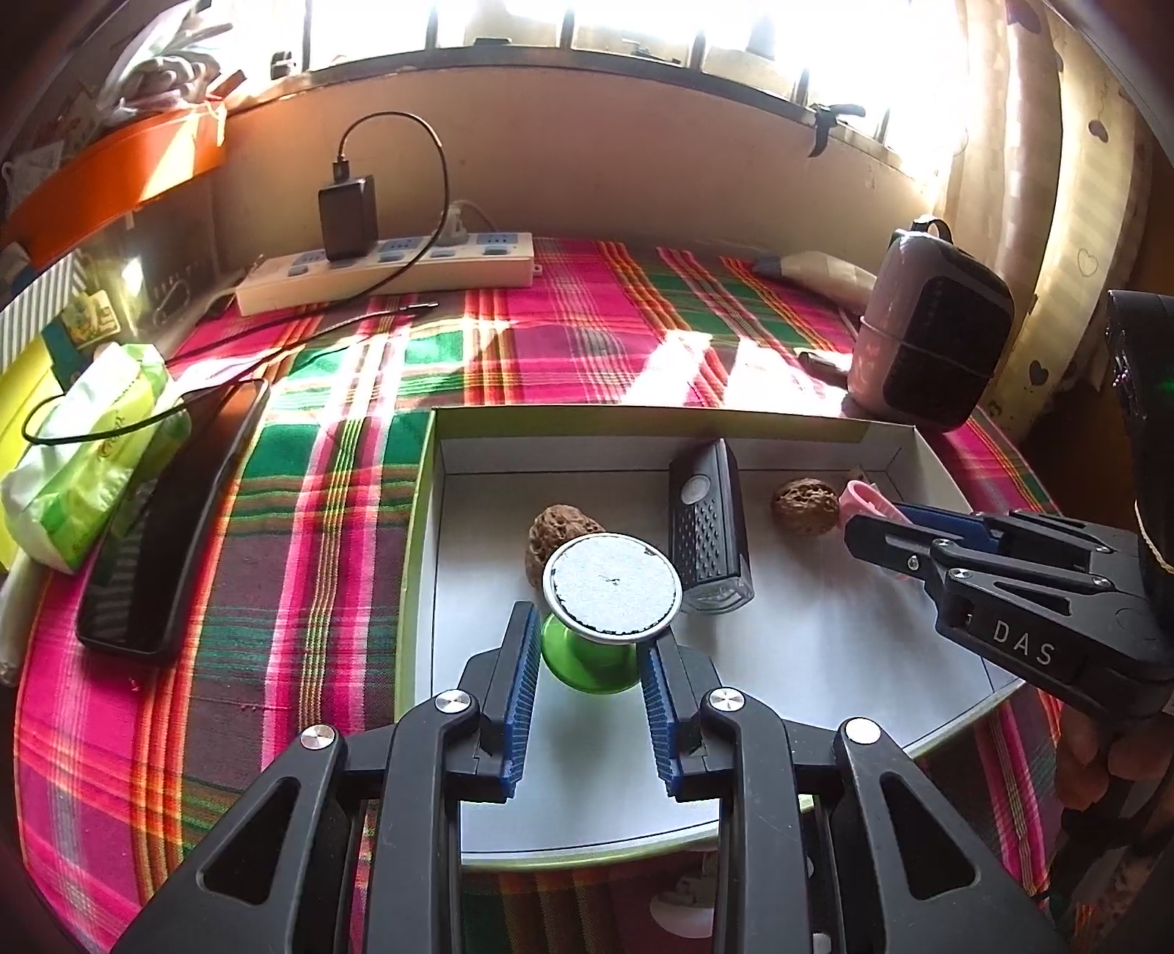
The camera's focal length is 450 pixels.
Operator: Please, the length of the spool?
Robot: around 4.3 centimeters
Operator: What width must the gripper clear to close on the spool?
Robot: around 2.9 centimeters
Operator: Find the distance between the spool and the camera.
Robot: around 10.7 centimeters
